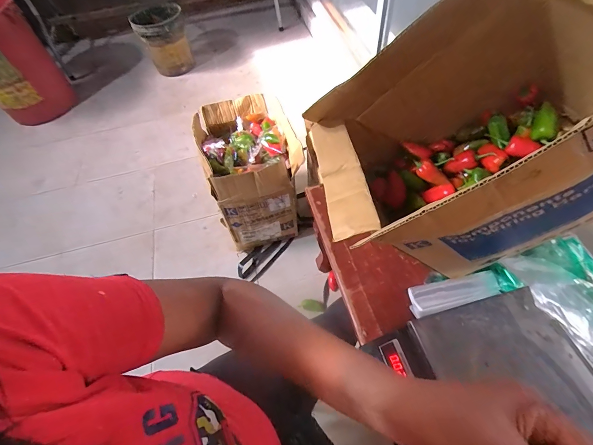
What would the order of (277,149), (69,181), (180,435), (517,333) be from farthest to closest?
(69,181)
(277,149)
(517,333)
(180,435)

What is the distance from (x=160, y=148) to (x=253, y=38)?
113.3 cm

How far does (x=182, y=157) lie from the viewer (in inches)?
63.00

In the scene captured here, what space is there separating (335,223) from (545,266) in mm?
480

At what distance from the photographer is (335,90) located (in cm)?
49.1

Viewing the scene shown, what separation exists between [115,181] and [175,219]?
452 mm

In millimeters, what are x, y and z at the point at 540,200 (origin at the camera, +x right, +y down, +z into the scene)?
(294, -26, 365)

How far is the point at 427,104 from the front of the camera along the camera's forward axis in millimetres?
612

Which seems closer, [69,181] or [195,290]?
[195,290]

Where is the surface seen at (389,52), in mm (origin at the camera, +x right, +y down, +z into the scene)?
(139, -253, 452)

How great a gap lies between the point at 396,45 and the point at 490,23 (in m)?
0.17

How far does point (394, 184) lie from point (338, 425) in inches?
29.07

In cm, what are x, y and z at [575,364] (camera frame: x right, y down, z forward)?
(42.5, 21.7, 46.0)

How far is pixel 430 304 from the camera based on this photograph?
618mm

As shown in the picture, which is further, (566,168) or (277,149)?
(277,149)

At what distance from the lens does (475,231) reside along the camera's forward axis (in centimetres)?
42.0

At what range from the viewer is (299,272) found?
1.18m

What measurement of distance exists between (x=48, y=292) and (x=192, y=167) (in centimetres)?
136.1

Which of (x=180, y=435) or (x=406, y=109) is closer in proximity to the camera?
(x=180, y=435)

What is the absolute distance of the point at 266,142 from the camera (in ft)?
3.39

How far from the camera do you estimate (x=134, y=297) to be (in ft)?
0.85

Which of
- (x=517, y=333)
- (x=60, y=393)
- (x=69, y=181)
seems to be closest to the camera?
(x=60, y=393)

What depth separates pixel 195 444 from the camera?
0.23 metres
